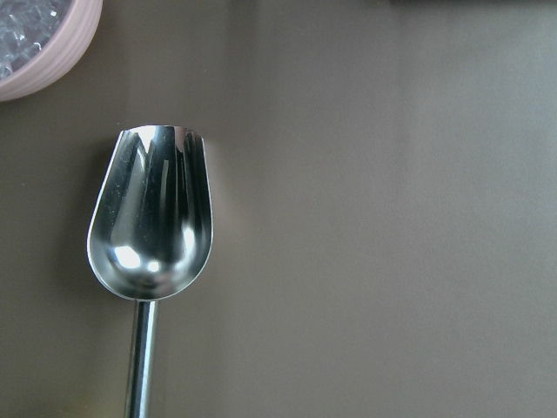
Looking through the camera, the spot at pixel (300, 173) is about 35.9 cm away.
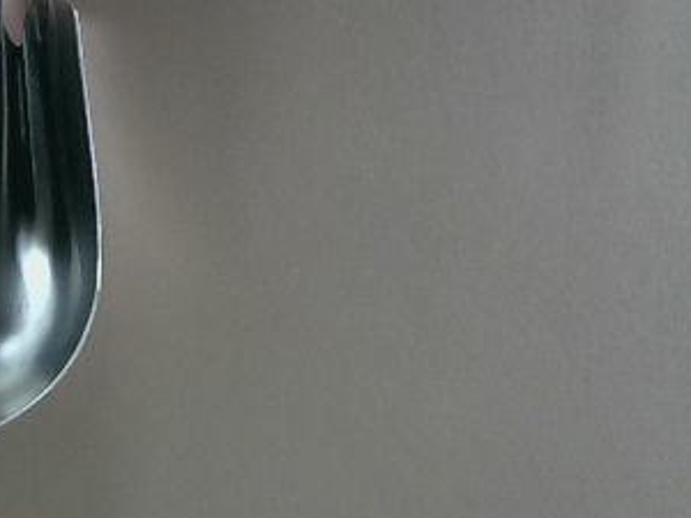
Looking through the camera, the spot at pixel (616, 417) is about 36.9 cm away.
